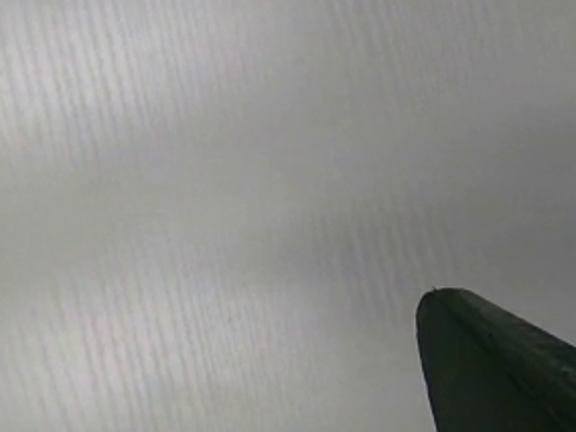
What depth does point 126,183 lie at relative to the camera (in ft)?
0.972

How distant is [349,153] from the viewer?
292 millimetres

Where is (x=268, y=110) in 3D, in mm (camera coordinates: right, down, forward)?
(-7, -38, 291)

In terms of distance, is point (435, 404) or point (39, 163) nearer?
point (435, 404)

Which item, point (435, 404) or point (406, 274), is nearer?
point (435, 404)

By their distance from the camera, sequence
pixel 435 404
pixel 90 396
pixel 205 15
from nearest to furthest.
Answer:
pixel 435 404 → pixel 205 15 → pixel 90 396

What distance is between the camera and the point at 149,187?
296mm

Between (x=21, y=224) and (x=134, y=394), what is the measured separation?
80 mm

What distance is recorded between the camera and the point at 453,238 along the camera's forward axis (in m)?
0.296

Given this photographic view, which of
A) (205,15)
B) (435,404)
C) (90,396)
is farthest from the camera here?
(90,396)

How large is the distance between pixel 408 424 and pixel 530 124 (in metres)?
0.119

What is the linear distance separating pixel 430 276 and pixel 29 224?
152mm

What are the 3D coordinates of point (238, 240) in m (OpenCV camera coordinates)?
(-0.019, 0.009, 0.298)

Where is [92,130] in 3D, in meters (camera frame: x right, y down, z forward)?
(-0.074, -0.032, 0.294)

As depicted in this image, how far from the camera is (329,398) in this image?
30.5cm

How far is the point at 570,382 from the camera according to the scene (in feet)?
0.332

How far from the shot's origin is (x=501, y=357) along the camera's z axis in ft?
0.382

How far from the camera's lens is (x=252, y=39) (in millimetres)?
288

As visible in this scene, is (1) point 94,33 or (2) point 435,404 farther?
(1) point 94,33

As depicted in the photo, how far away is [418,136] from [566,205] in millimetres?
57

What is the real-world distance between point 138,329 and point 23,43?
0.117 meters

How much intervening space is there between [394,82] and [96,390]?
16.3 centimetres

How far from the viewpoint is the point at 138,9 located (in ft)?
0.943
